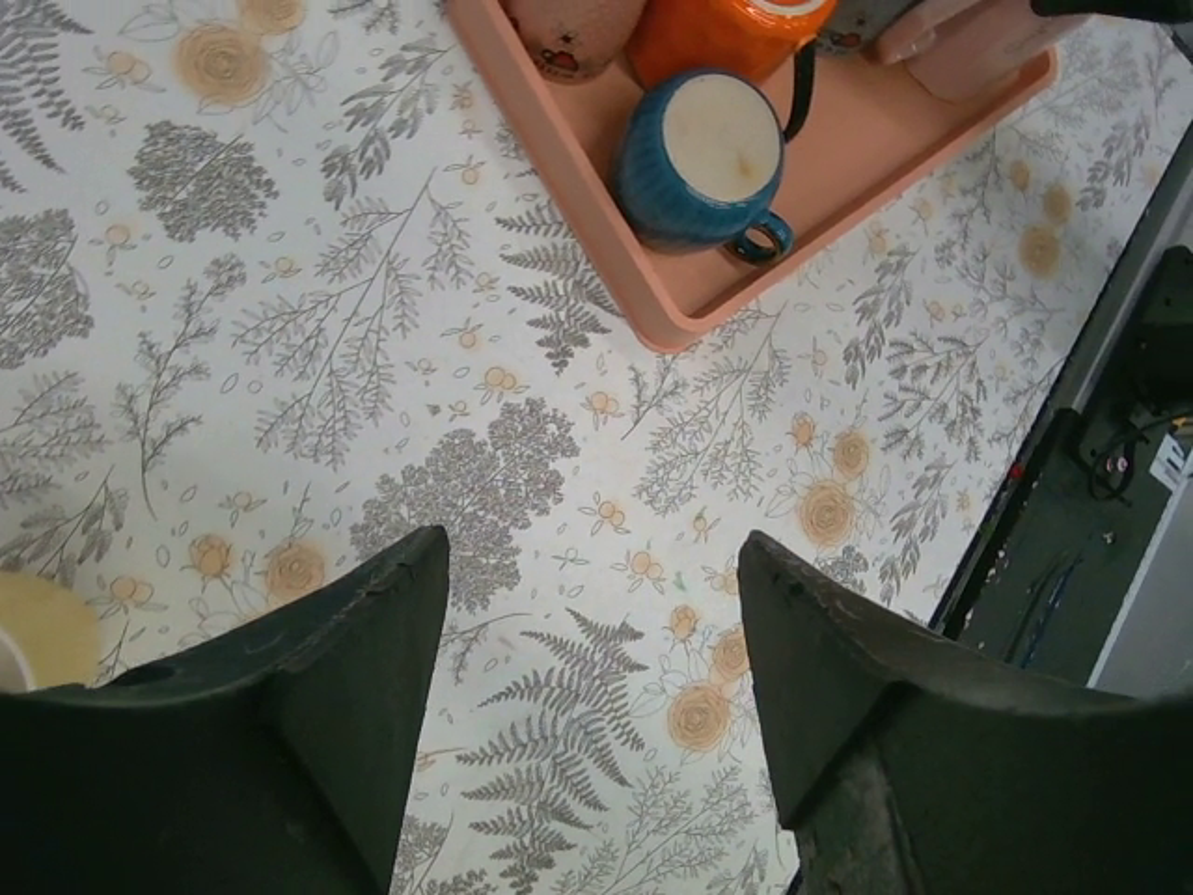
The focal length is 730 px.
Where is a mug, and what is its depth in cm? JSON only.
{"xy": [698, 166], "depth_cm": 34.2}
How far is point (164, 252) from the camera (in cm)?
34.1
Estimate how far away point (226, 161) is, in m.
0.35
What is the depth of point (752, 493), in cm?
43.9
